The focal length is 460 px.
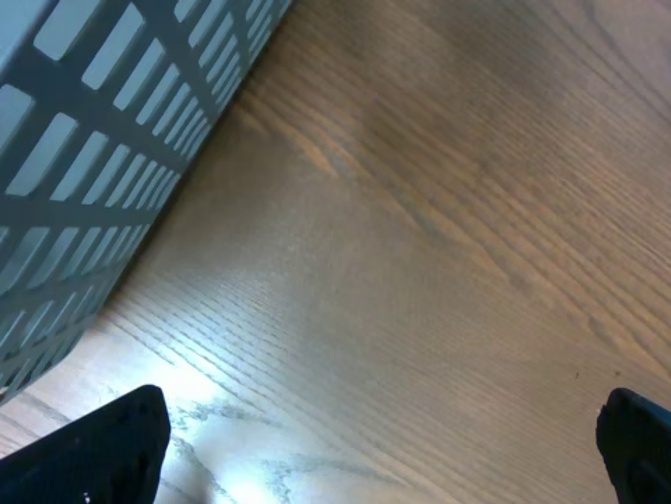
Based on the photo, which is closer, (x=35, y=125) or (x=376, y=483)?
(x=35, y=125)

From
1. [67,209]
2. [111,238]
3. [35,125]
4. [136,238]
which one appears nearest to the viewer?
[35,125]

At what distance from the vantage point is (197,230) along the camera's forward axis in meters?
0.346

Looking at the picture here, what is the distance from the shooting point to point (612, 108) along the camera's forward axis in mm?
365

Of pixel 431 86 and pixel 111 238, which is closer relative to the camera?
pixel 111 238

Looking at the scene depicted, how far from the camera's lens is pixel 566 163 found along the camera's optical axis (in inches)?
14.28

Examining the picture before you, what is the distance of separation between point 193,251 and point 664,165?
39.9 centimetres

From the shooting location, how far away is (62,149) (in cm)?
14.6

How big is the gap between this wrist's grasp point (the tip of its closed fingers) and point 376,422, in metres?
0.280

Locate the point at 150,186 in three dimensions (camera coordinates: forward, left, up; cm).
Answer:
(25.4, 9.9, 3.5)

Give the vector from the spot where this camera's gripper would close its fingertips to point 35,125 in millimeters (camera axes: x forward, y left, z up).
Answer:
(32, 87, 67)

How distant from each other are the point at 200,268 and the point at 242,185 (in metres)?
0.068

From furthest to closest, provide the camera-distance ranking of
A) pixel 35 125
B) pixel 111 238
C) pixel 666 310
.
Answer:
pixel 666 310 > pixel 111 238 > pixel 35 125

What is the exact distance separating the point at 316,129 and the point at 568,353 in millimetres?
276

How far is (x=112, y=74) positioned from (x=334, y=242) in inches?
8.75

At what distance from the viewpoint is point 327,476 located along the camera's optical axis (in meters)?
0.353

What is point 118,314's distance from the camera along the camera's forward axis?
34.3 cm

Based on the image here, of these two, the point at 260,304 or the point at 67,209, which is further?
the point at 260,304

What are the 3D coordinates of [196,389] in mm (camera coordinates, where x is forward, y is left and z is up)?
(347, 102, -102)

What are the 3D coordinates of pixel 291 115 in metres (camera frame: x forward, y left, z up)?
(0.349, 0.033, 0.103)

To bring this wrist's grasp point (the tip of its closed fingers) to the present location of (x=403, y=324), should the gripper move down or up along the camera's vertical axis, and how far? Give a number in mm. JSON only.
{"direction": "down", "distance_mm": 23}

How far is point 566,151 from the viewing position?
0.363 metres

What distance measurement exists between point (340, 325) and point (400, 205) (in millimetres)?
105

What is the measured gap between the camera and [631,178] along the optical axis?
36.6cm

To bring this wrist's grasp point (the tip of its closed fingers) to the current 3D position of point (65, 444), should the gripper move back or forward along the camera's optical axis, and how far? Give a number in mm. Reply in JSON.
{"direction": "back", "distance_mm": 22}

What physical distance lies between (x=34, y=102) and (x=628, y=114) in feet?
1.367

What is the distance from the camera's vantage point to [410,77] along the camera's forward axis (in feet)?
1.162
